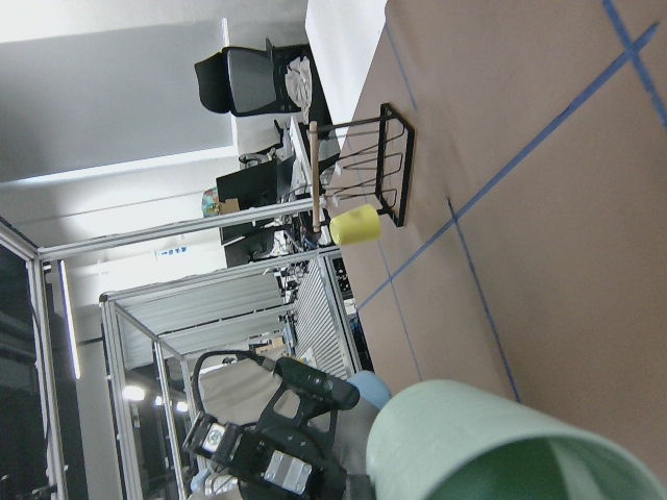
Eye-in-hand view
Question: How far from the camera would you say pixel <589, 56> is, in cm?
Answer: 46.8 cm

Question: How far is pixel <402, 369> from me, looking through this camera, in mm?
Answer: 1228 mm

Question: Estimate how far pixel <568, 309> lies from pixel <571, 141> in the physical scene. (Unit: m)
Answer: 0.200 m

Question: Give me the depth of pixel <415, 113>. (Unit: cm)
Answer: 85.7 cm

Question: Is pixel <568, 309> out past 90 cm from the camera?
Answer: no

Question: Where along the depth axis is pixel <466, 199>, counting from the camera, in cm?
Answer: 75.3 cm

